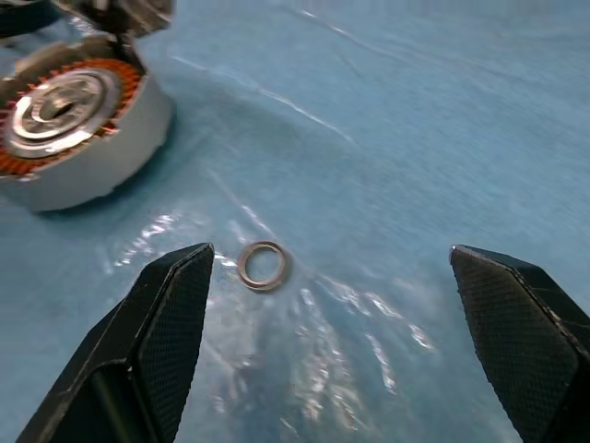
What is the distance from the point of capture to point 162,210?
16.1cm

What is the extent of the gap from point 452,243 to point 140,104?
138 mm

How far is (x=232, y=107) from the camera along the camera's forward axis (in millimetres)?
186

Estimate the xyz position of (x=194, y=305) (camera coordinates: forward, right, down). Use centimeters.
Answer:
(8.6, -2.2, 1.9)

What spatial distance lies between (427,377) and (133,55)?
0.182 m

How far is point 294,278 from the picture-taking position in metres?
0.134

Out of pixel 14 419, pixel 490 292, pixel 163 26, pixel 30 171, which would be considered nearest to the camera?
pixel 490 292

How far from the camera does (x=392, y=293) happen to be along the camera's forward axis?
12.4 cm

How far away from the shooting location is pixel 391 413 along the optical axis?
10.7 centimetres

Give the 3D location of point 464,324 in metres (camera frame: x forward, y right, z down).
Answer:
(0.115, 0.056, 0.032)

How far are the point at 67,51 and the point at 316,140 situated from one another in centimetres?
13.7

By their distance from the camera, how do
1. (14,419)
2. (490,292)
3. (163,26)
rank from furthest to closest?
(163,26), (14,419), (490,292)

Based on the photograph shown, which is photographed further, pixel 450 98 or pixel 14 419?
pixel 450 98

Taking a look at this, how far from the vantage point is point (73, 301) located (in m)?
0.145

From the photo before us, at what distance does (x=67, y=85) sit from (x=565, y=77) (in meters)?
0.230

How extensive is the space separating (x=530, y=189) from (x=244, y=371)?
0.401ft

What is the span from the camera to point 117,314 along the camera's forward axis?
68 mm

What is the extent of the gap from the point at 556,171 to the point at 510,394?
0.100 m

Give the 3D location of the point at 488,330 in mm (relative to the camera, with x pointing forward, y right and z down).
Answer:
(83, 46, 25)

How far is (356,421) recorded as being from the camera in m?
0.107

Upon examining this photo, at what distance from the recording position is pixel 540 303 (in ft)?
0.223

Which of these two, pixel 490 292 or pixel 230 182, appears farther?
pixel 230 182

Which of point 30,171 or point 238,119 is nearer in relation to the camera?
point 30,171
